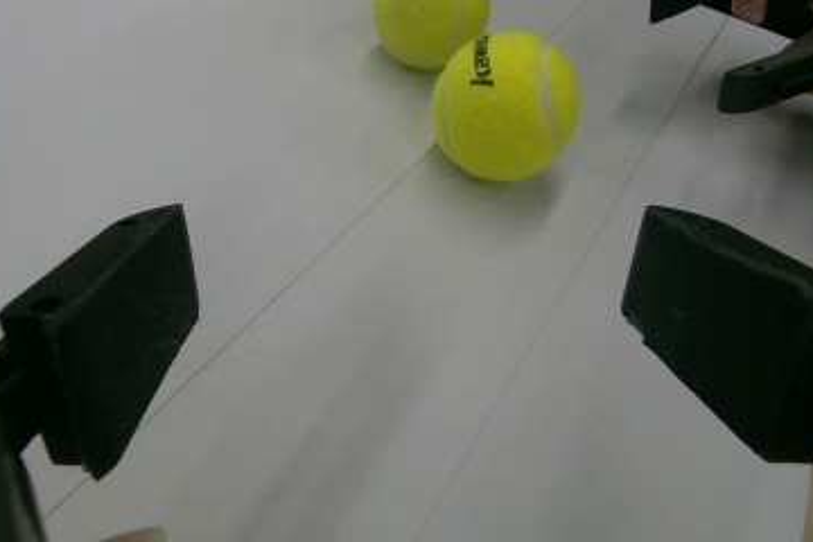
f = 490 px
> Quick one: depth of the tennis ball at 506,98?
approximately 198 millimetres
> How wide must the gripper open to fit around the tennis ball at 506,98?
approximately 63 millimetres
